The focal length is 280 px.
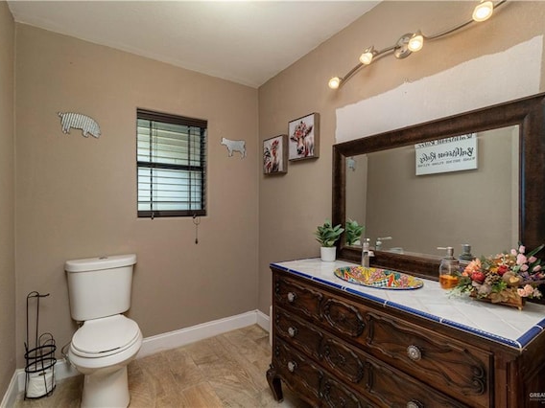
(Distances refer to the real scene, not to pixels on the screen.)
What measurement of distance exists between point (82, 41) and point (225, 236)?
192cm

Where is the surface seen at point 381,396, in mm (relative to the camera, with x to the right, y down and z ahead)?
(450, 793, 1143)

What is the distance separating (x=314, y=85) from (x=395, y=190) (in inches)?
43.7

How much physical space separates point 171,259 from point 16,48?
1.83 meters

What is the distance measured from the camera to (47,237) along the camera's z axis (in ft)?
6.56

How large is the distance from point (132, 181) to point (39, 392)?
1530 mm

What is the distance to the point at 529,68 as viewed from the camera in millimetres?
1137

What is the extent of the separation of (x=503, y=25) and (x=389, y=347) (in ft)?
4.83

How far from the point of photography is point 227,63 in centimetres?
248

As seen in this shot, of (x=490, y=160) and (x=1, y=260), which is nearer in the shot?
(x=490, y=160)

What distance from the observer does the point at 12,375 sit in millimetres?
1832

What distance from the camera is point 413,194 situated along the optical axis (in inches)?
61.3

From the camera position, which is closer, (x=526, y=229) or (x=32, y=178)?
(x=526, y=229)

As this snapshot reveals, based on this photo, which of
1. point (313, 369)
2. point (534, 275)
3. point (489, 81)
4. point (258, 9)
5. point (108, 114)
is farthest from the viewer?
point (108, 114)

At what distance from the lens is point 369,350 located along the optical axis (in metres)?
1.20

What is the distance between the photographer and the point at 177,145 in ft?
8.38

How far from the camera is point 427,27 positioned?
148cm

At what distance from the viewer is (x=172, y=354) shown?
2351mm

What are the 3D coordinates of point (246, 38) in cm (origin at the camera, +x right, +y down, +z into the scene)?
(-20, -125, 211)

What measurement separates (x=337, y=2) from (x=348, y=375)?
2.10m

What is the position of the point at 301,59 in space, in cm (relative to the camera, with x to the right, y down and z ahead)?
(25, -121, 234)

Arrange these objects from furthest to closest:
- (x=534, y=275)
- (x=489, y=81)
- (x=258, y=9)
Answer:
(x=258, y=9) > (x=489, y=81) > (x=534, y=275)

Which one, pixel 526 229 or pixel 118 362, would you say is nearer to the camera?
pixel 526 229
